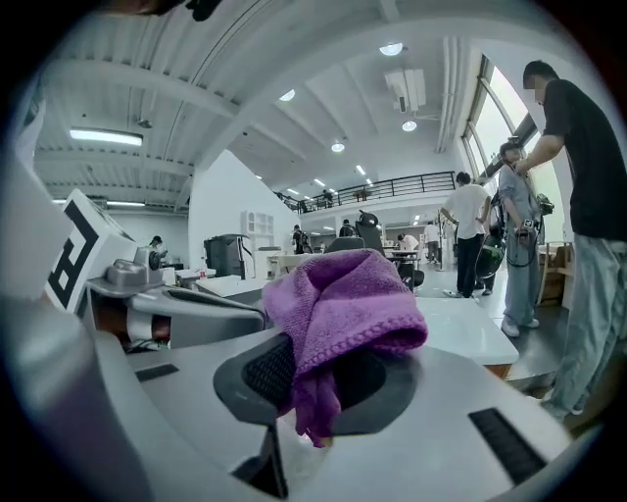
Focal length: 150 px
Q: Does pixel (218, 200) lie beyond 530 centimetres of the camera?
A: no
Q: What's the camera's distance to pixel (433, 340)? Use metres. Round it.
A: Its depth is about 0.29 metres.
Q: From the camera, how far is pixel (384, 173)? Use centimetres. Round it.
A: 543 centimetres, roughly.
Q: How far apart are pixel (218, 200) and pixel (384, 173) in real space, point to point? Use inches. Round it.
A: My estimate is 237 inches.
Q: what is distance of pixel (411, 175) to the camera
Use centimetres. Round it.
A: The depth is 489 centimetres.
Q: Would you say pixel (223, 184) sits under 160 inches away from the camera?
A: yes
